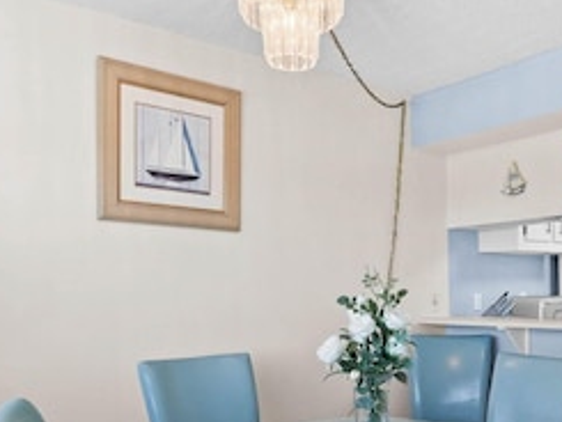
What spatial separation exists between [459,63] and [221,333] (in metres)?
1.83

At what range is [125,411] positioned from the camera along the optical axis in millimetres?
2823

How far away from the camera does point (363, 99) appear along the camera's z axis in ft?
12.4

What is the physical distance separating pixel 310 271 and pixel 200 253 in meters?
0.63

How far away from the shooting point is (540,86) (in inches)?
126

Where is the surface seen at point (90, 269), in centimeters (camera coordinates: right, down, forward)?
(-78, 27, 284)

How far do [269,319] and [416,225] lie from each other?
1204 millimetres

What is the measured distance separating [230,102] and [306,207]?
2.15 feet

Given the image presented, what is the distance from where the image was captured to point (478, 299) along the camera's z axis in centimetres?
416

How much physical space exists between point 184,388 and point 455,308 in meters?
2.18

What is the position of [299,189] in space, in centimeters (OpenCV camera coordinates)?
(12, -10, 346)

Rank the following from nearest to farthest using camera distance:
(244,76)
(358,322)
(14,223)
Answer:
(358,322)
(14,223)
(244,76)

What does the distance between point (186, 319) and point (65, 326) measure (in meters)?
0.53

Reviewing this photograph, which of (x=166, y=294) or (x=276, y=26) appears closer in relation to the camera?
(x=276, y=26)

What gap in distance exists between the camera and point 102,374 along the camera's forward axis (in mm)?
2799

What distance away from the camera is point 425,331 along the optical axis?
3.89 meters

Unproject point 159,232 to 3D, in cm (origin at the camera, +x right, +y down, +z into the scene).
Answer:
(-52, 12, 302)

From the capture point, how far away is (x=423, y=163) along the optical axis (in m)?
4.02

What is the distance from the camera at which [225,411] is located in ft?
8.37

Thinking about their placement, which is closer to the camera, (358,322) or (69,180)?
(358,322)

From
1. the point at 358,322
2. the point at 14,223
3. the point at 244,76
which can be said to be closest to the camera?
the point at 358,322

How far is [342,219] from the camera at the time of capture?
11.8 feet

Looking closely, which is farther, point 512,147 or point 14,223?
point 512,147
